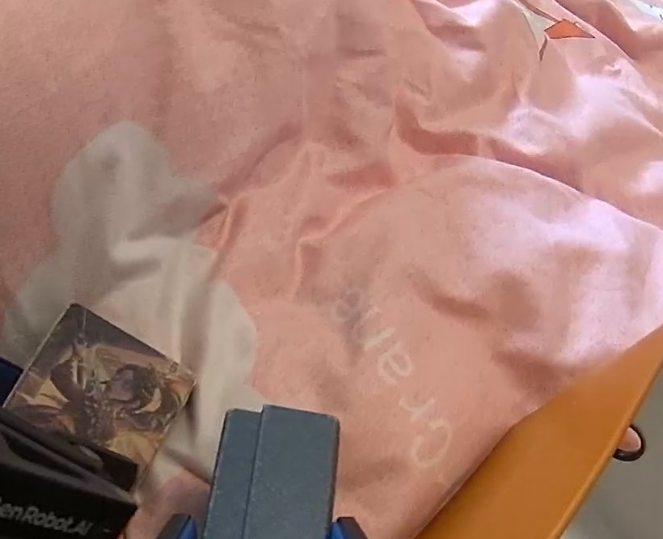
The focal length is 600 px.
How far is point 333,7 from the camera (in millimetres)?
267

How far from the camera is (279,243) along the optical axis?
0.848ft

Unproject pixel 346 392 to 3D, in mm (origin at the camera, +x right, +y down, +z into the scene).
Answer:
(6, 47, 230)

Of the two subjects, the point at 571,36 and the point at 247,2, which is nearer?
the point at 247,2

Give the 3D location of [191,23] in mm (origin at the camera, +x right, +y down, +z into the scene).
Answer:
(-51, -98, 219)

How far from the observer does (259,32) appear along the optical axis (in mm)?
241

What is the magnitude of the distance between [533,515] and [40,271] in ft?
0.56

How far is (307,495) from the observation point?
0.13 meters

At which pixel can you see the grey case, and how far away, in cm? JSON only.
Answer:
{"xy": [265, 532], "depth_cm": 12.5}

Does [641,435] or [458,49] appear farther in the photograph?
[458,49]

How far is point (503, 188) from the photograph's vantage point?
0.30m

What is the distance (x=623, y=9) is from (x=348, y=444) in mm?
516

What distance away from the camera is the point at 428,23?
0.35 meters

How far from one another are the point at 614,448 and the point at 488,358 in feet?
0.40

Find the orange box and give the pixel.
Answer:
(535, 481)

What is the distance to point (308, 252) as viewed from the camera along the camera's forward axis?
0.26 metres

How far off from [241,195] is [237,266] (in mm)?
33

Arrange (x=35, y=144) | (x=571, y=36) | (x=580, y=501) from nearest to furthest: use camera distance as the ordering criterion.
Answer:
(x=580, y=501) → (x=35, y=144) → (x=571, y=36)

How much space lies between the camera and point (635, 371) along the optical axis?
0.17 meters
